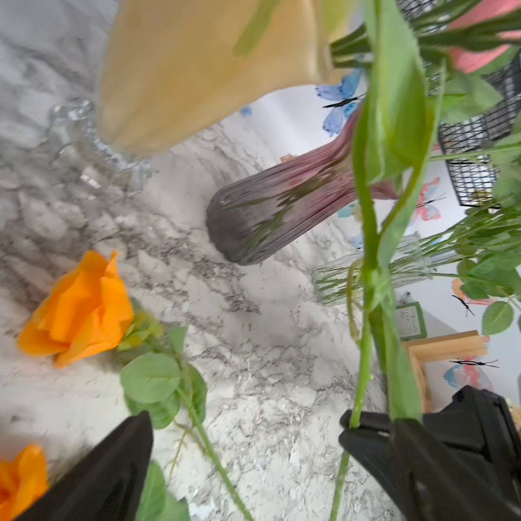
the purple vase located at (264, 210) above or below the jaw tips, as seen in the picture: above
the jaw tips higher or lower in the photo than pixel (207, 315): lower
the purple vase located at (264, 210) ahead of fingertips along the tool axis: 254 millimeters
